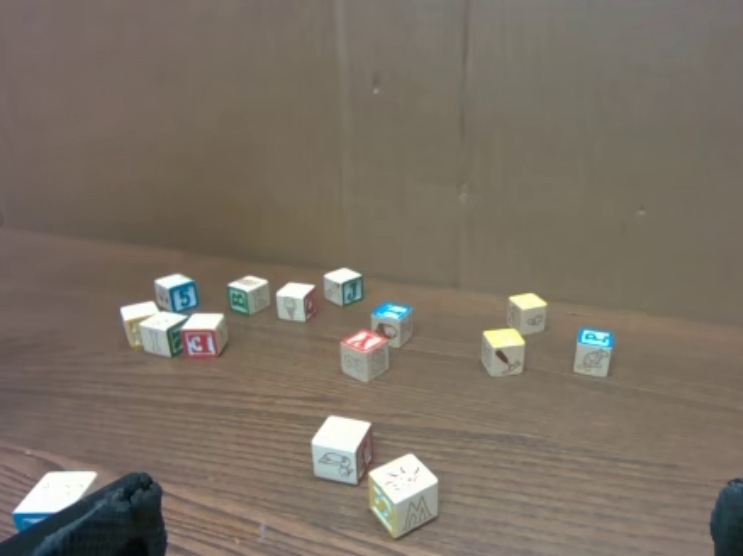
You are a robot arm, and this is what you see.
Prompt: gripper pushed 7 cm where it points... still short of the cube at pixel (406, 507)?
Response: Yes.

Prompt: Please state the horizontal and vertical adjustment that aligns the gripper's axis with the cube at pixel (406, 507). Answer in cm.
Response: 2.7 cm to the left; 16.4 cm down.

